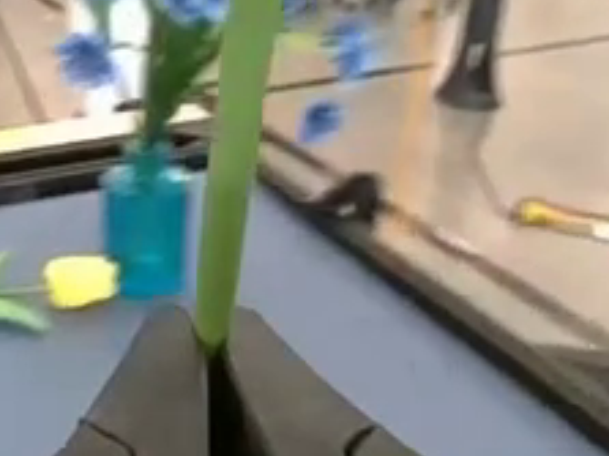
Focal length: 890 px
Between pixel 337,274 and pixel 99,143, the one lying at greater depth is pixel 99,143.
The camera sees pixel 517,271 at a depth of 99 inches.
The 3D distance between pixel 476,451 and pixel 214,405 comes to 19 inches.
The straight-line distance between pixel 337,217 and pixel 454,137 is 105 inches.
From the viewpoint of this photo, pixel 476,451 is 21 inches away.
